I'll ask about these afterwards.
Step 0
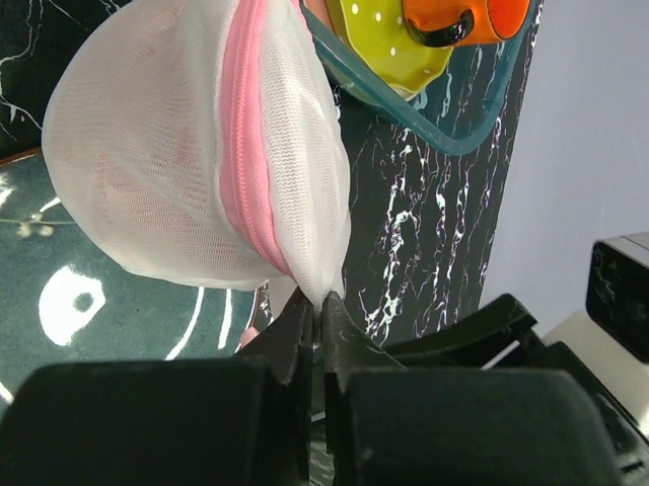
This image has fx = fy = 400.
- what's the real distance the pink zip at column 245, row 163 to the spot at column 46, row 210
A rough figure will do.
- The distance is about 0.18 meters.
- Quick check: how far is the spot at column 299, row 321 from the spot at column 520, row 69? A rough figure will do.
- Estimated: 0.63 meters.
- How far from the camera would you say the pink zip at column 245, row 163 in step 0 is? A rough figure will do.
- 0.11 meters, roughly.
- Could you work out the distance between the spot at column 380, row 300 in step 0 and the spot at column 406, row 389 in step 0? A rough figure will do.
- ~0.45 meters
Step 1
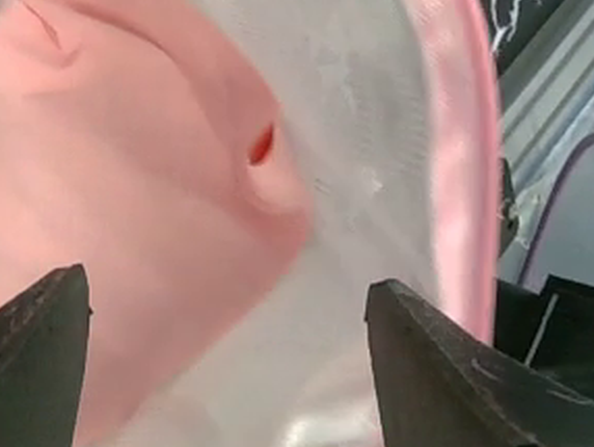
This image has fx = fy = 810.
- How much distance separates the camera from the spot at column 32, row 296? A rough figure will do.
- That's 0.12 meters.
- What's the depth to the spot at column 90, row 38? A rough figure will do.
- 0.23 meters or so.
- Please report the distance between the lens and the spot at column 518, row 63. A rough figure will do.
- The spot at column 518, row 63 sits about 0.50 meters away.
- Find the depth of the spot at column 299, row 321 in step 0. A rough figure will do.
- Looks like 0.11 meters.
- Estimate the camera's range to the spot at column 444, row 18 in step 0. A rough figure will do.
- Roughly 0.33 meters from the viewpoint.
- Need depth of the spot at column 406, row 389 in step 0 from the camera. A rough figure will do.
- It's 0.04 meters away.
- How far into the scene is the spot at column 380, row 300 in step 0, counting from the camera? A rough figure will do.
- I'd estimate 0.48 meters.
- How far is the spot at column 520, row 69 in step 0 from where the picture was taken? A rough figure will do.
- Roughly 0.59 meters from the viewpoint.
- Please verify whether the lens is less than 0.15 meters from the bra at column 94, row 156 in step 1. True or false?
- False.
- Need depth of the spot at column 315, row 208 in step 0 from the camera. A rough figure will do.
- Approximately 0.12 meters.
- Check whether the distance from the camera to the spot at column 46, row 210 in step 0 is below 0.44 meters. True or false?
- True.
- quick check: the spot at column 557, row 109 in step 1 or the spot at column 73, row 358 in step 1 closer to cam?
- The spot at column 73, row 358 in step 1 is closer to the camera.
